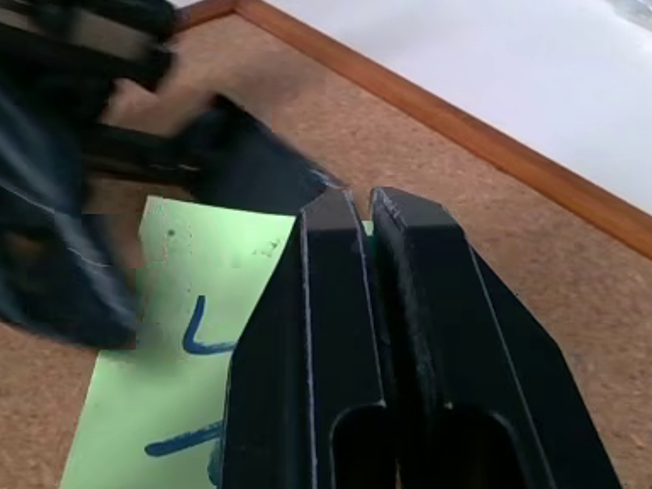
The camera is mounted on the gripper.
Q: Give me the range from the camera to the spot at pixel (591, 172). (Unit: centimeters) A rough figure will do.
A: Depth: 27 cm.
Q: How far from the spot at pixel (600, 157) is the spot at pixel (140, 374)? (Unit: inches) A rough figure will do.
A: Somewhere around 9 in.
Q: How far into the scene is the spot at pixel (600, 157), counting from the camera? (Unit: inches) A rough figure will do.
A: It's 11 in away.
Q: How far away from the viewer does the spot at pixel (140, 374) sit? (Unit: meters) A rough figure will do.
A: About 0.12 m.
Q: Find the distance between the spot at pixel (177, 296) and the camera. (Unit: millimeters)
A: It's 122 mm away.
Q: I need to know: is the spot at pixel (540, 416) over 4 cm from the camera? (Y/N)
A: Y
